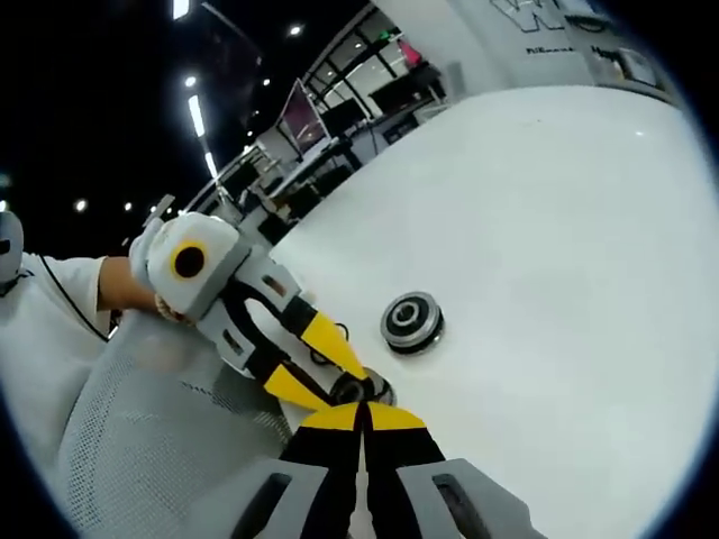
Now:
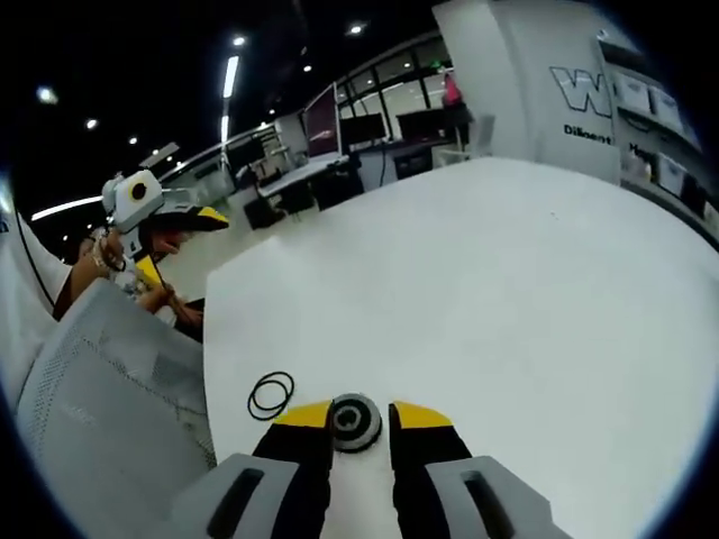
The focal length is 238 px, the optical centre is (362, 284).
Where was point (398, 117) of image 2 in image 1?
[371, 95]
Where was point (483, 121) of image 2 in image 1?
[450, 70]
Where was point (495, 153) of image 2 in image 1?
[472, 93]
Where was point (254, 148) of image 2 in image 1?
[247, 172]
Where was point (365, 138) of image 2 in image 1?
[349, 125]
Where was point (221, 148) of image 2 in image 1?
[215, 184]
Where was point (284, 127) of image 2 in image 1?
[268, 143]
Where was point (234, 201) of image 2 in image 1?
[246, 227]
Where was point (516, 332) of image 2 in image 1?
[536, 211]
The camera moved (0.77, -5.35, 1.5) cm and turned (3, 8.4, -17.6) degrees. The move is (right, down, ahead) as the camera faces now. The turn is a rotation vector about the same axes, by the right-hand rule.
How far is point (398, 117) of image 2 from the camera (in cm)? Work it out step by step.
Match in image 1: (371, 95)
Lens distortion: too large to triangulate
Estimated depth ~ 274.1 cm
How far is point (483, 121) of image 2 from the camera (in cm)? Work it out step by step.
Match in image 1: (450, 70)
Lens distortion: too large to triangulate
Estimated depth ~ 143.0 cm
